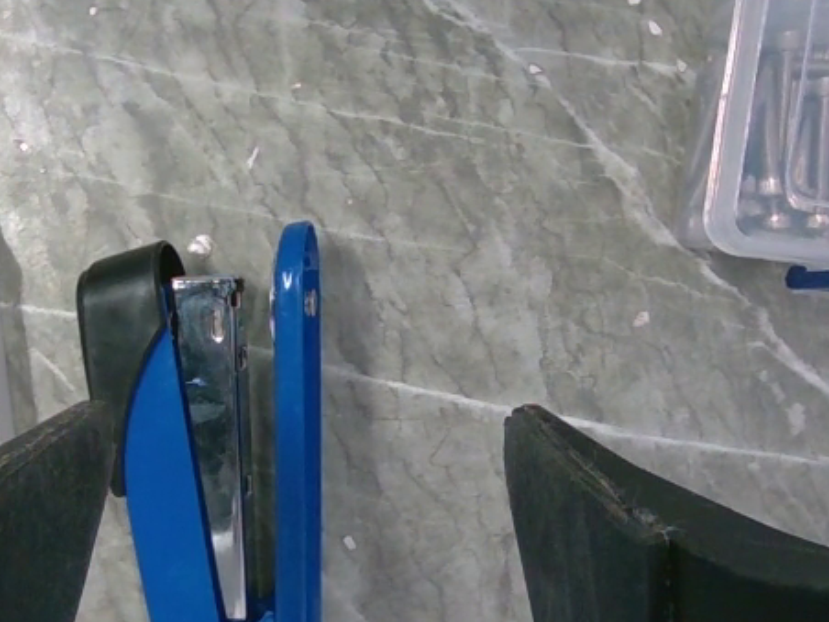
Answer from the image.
Query: What lateral offset separates the blue stapler from the gripper's fingertips? Measure in cm. Answer in JSON. Positive means left.
Result: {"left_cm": 2}
Query: Tell me the distance from the camera to the blue stapler. Measure in cm. Answer in JSON.
Result: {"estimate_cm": 21}
